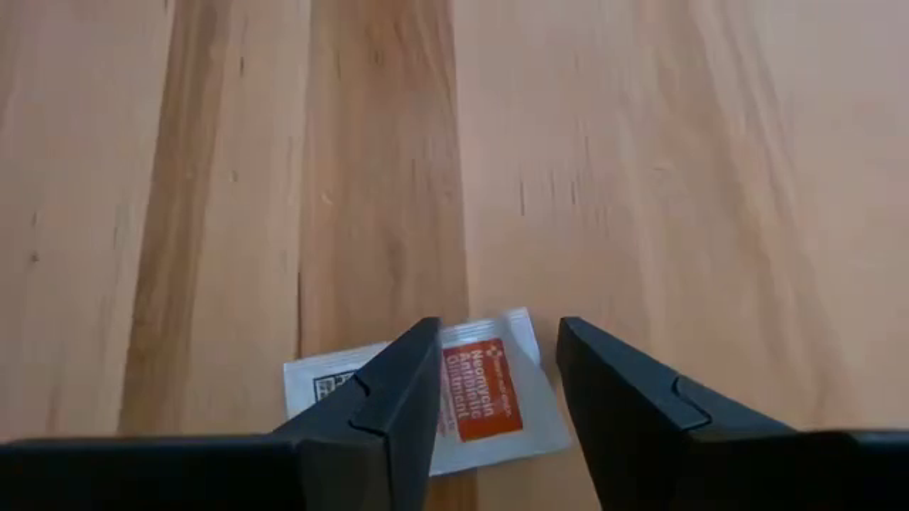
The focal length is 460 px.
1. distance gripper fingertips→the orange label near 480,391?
1.4cm
